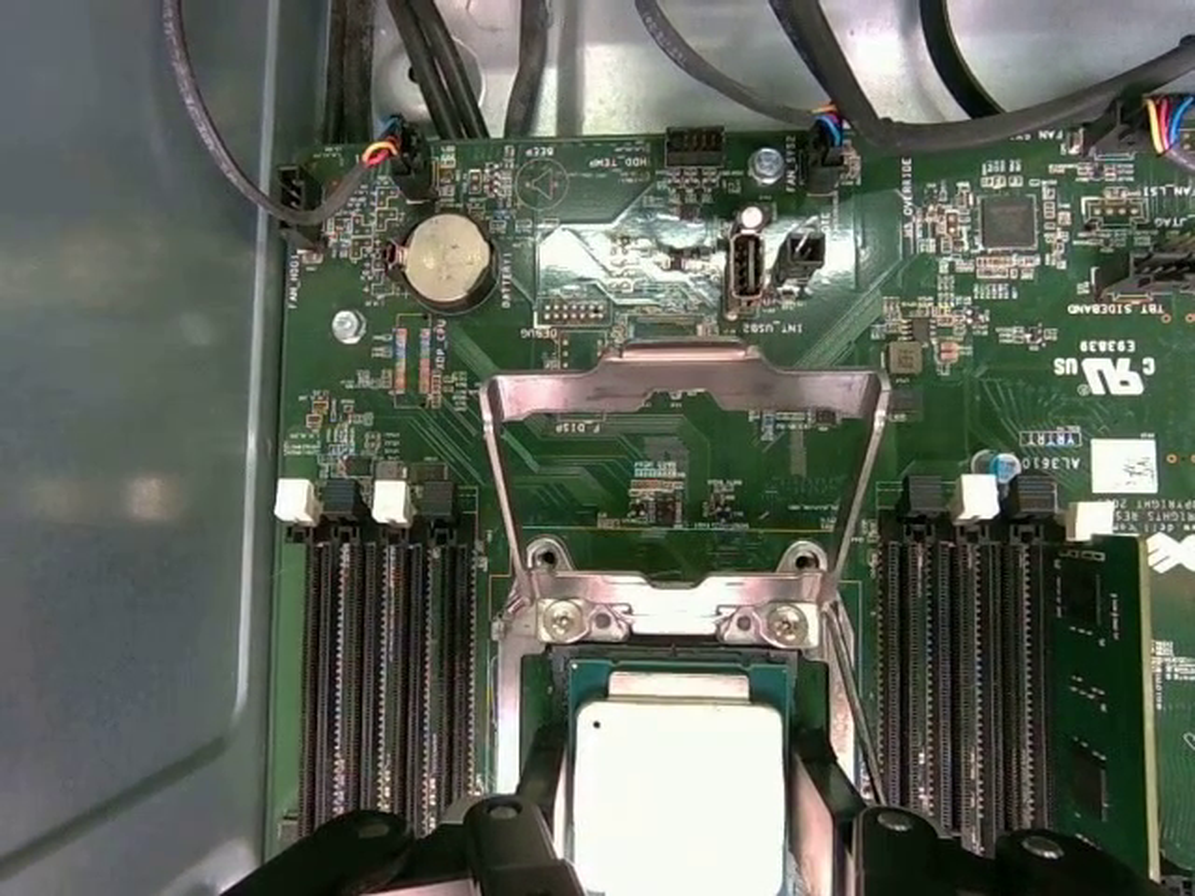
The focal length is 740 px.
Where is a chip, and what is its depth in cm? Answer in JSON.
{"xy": [1005, 215], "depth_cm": 15.9}
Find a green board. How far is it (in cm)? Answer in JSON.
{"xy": [968, 260], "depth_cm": 15.9}
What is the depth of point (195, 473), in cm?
14.3
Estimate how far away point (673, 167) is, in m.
0.17
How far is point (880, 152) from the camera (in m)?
0.16
